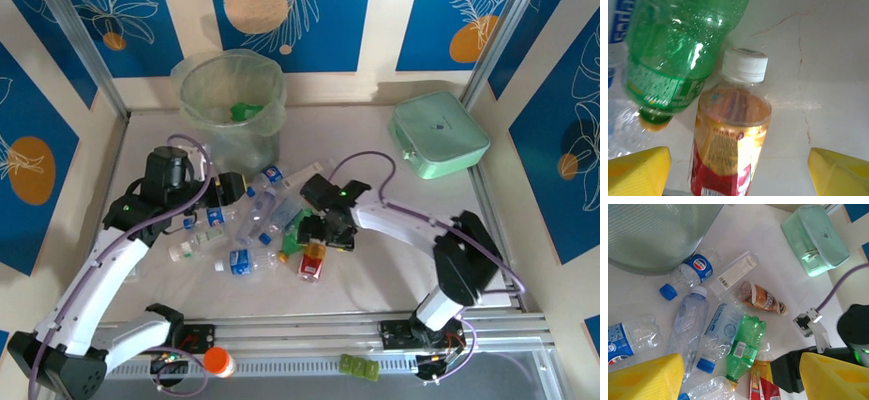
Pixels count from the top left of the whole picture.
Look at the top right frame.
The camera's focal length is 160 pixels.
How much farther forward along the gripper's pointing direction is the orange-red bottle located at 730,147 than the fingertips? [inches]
0.5 inches
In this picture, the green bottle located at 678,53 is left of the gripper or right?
left
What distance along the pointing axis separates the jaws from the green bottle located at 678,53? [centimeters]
2.5 centimeters
